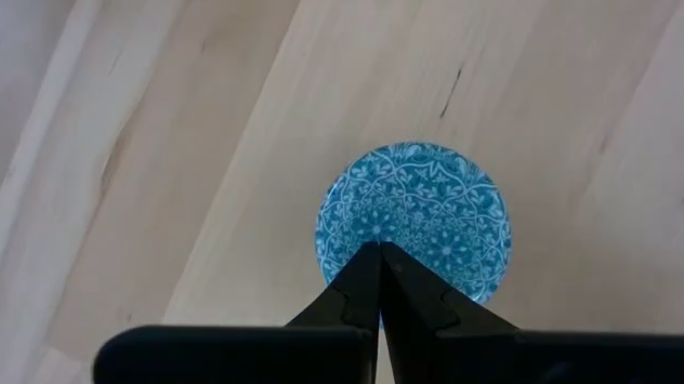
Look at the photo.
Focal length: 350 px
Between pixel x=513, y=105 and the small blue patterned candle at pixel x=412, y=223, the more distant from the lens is pixel x=513, y=105.
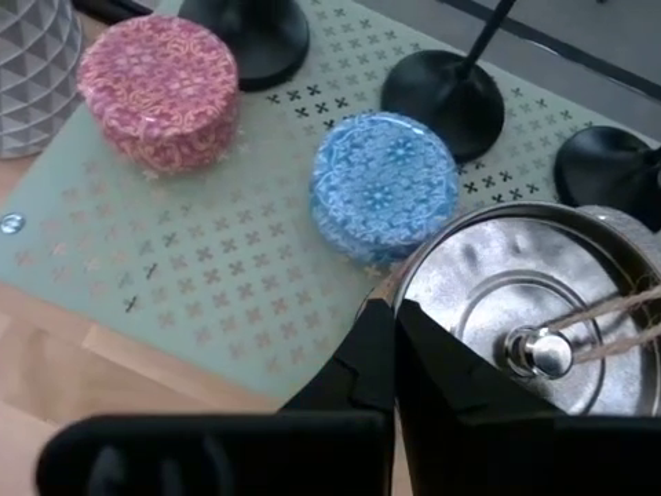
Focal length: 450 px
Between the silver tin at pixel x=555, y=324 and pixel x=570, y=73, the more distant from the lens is pixel x=570, y=73.
